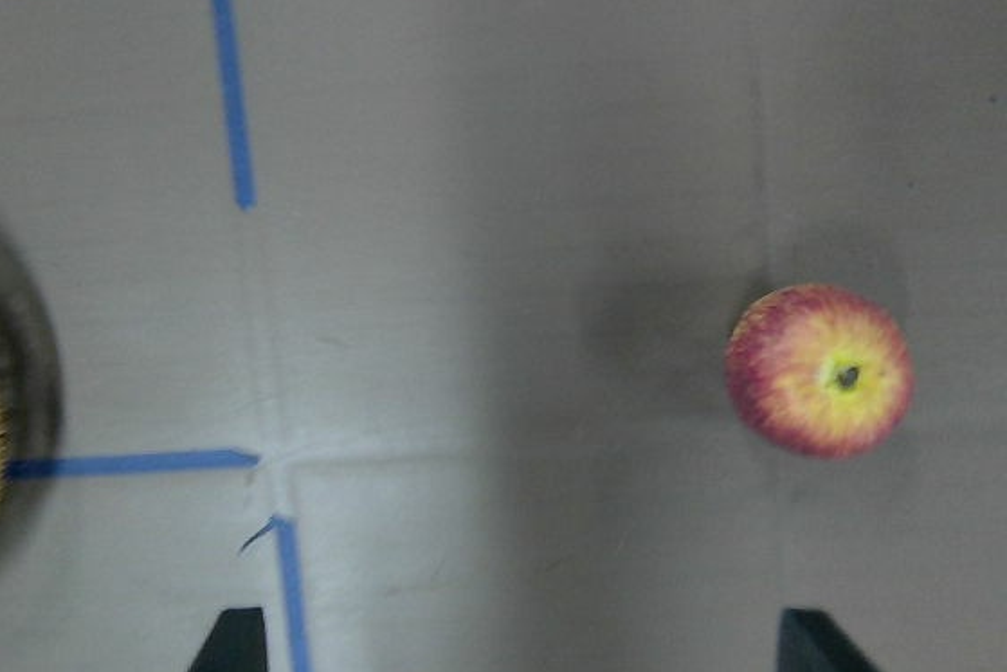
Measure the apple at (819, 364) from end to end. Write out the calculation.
Real size ≈ 6.8 cm
Opposite edges: (819, 285), (819, 456)
Size in pixels = 456 - 285 = 171 px
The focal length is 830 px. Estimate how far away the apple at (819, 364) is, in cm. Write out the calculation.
Depth = focal length × real size / size in pixels = 830 × 6.8 / 171 = 33.0 cm
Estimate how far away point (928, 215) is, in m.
0.368
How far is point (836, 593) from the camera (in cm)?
38.6
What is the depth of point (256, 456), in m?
0.404
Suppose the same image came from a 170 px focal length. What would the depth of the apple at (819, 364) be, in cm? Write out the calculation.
Depth = focal length × real size / size in pixels = 170 × 6.8 / 171 = 6.8 cm
